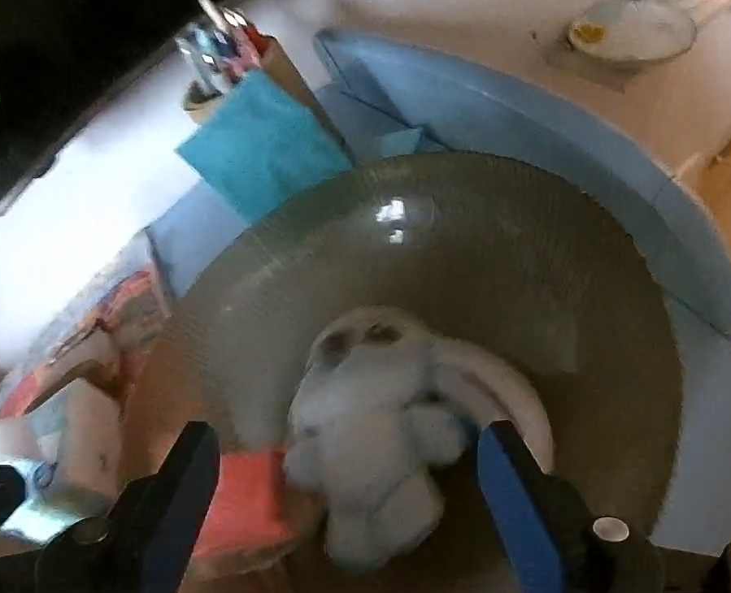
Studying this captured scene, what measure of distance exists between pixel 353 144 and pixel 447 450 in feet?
1.045

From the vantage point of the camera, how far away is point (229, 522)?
236 mm

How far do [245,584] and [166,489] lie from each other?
170 mm

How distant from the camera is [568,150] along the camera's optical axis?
9.77 inches

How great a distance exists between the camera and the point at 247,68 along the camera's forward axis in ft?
1.148

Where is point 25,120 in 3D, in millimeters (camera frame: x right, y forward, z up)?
(-280, 327, 148)

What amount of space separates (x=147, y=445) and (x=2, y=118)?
0.979 feet

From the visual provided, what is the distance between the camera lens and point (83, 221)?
494mm

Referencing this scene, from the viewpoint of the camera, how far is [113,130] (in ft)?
1.499

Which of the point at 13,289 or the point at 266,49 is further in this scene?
the point at 13,289

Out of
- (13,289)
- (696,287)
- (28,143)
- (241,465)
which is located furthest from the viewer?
(13,289)

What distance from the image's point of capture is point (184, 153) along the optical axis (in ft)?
1.179

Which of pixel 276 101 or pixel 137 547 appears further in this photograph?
pixel 276 101

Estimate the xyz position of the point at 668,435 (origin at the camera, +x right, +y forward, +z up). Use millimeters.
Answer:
(104, 143, -47)

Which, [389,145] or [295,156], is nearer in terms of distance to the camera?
[295,156]

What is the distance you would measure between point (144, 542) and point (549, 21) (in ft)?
2.660

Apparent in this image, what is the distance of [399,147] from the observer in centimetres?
39.2

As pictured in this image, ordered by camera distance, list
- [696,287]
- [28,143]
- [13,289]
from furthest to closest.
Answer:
[13,289] > [28,143] > [696,287]

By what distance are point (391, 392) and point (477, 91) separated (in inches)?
7.53

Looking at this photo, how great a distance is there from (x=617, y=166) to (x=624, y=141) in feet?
0.051

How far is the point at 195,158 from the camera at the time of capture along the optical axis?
363mm

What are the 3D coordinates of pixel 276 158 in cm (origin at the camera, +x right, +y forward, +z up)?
(-6.7, 36.4, 10.4)

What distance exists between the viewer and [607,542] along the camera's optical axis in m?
0.069
